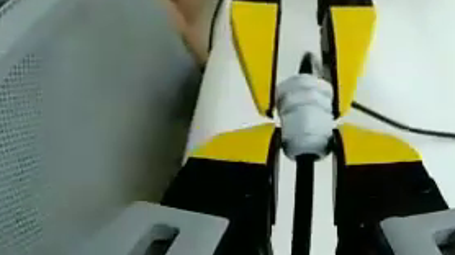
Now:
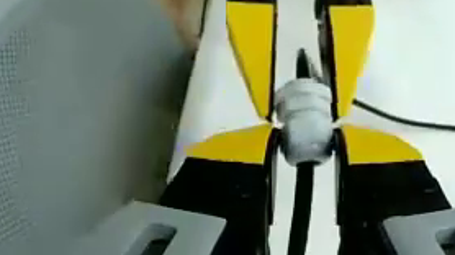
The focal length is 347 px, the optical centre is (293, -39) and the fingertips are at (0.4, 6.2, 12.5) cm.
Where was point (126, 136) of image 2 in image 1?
[140, 146]
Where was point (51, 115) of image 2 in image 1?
[68, 126]
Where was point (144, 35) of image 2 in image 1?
[156, 49]
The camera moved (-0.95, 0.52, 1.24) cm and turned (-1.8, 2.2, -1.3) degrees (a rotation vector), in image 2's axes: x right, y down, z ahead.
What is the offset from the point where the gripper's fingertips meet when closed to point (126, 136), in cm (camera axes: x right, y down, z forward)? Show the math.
Same point in image 1: (140, 146)
Lens distortion: too large to triangulate
Estimated depth ≈ 24.3 cm
Right of the camera ≈ -14.1 cm
Down from the camera ≈ 14.8 cm
Offset = (right, down, depth) - fingertips = (-14.1, 14.8, 24.3) - (0.4, 6.2, 12.5) = (-14.5, 8.6, 11.8) cm
Would the fingertips close on that exact spot? no
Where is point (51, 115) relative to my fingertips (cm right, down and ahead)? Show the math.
Same point in image 1: (68, 126)
Lens distortion: too large to triangulate
Estimated depth ≈ 18.4 cm
Right of the camera ≈ -17.1 cm
Down from the camera ≈ 10.9 cm
Offset = (right, down, depth) - fingertips = (-17.1, 10.9, 18.4) - (0.4, 6.2, 12.5) = (-17.5, 4.7, 5.9) cm
Would the fingertips close on that exact spot? no
